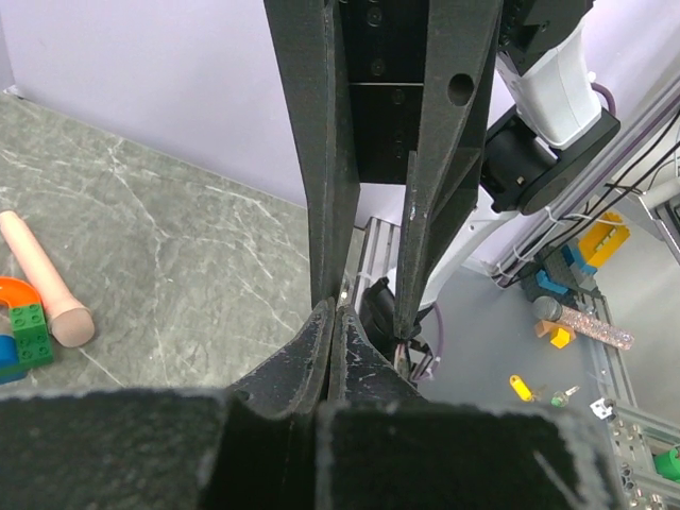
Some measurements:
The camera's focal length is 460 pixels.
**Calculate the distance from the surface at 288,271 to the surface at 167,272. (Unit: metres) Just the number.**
0.192

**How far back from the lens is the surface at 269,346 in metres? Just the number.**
0.682

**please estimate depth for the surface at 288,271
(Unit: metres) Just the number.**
0.785

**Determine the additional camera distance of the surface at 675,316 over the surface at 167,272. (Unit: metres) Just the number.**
0.527

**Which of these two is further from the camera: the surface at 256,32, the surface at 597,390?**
surface at 597,390

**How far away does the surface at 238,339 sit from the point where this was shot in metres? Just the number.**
0.672

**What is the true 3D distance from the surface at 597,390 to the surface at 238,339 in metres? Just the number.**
0.672

